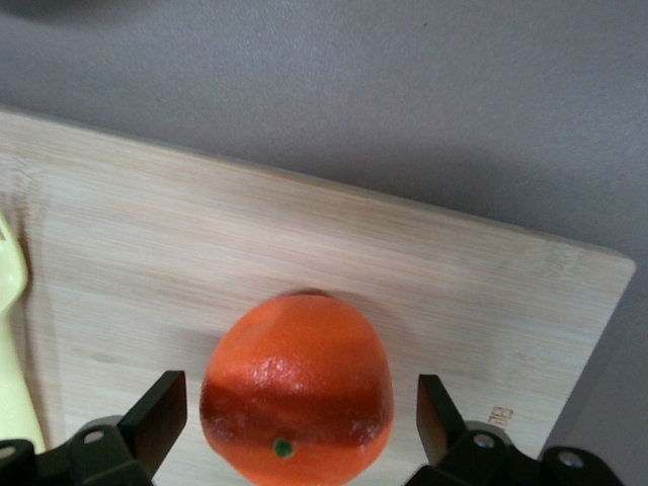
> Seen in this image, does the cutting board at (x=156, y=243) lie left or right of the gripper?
Left.
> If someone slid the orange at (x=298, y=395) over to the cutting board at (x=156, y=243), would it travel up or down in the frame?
Up.
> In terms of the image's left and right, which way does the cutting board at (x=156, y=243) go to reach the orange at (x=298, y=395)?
Right.
